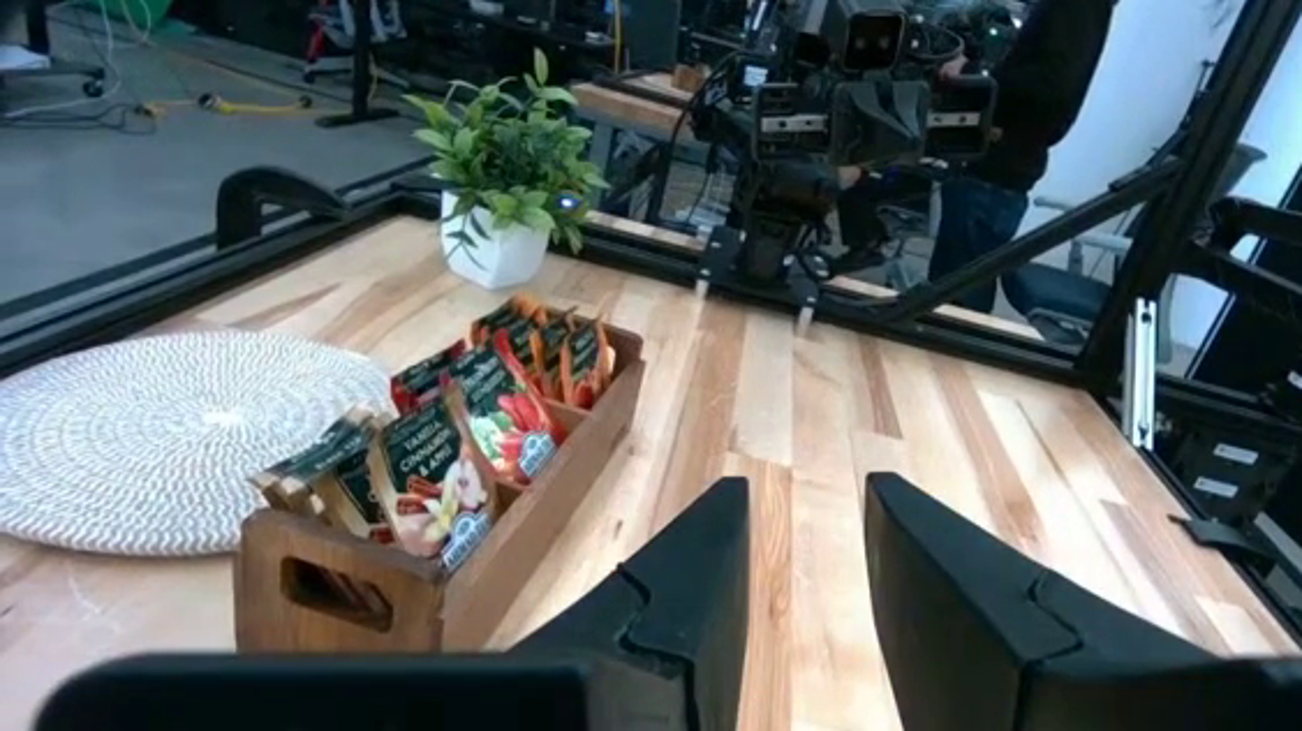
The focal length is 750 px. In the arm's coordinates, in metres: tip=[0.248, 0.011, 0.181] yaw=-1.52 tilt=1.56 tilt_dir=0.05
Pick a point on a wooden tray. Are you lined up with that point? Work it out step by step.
Wooden tray: at (449, 607)
Spot straight below the gripper: below the image
Error right in the image: about -0.081 m
Error up in the image: about 0.115 m
Image right, in the arm's axes = (cos(yaw), sin(yaw)) = (cos(-1.52), sin(-1.52)) = (0.051, -0.999)
Image up, in the arm's axes = (-sin(yaw), cos(yaw)) = (0.999, 0.051)
Move = error right * image right + error up * image up = -0.081 * (0.051, -0.999) + 0.115 * (0.999, 0.051) = (0.111, 0.087) m
Target = tip + move = (0.248, 0.011) + (0.111, 0.087) = (0.359, 0.098) m
Distance to move = sqrt(0.111^2 + 0.087^2) = 0.141 m
Lined up (within 0.02 m)? 0.141 >= 0.02, so no
